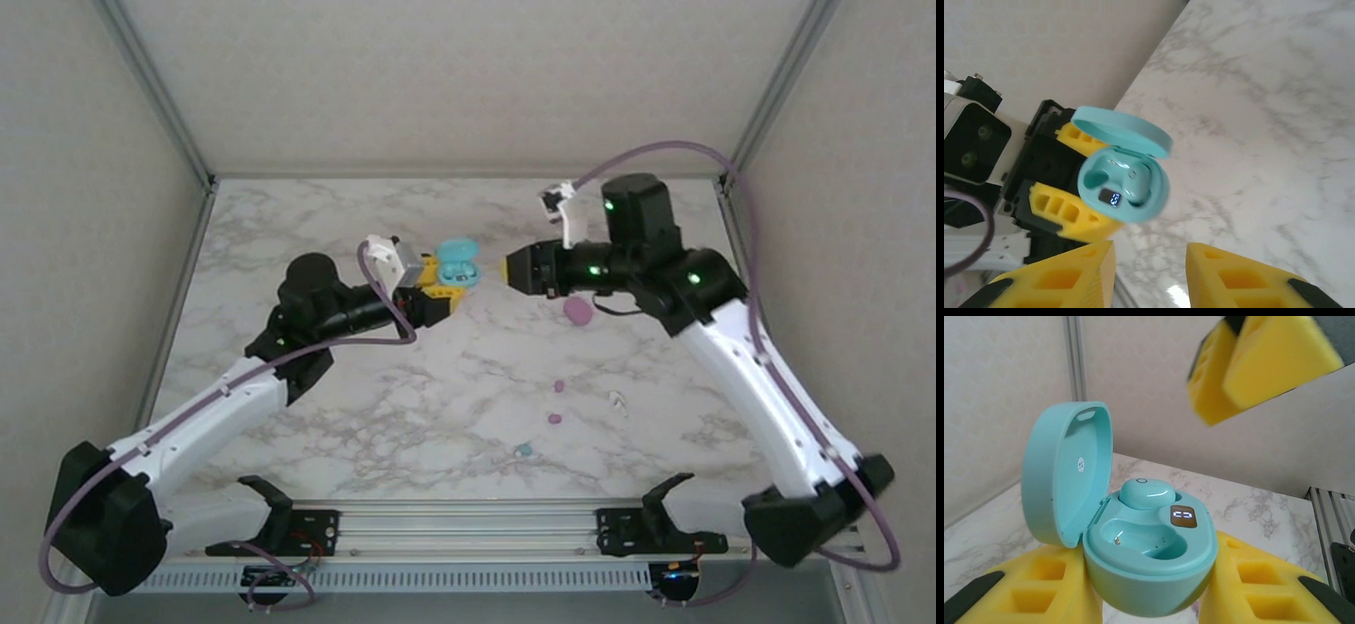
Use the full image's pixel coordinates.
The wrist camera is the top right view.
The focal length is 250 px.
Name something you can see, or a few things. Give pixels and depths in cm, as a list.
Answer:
- case (1123, 186): 13.9 cm

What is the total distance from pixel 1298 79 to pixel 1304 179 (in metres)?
0.189

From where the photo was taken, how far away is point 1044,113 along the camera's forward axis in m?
0.192

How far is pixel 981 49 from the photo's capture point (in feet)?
1.811

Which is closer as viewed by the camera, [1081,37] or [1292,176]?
[1292,176]

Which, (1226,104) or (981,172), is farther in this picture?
(1226,104)

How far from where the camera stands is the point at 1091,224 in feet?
0.487

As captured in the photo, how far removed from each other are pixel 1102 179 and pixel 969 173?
0.077m

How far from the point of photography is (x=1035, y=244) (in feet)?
1.534

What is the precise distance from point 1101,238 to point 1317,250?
32.4cm

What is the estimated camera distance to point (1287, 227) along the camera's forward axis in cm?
36.9

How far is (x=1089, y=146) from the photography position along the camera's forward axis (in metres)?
0.173

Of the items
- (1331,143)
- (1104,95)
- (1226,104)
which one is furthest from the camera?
(1104,95)

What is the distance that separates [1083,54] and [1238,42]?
41.1 centimetres

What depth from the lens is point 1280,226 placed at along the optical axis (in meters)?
0.375

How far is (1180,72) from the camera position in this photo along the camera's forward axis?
642 millimetres

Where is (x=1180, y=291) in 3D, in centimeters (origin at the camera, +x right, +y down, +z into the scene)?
(5.1, 23.3, 42.3)

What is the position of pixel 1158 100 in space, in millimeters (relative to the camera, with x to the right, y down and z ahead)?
(21, -137, 651)
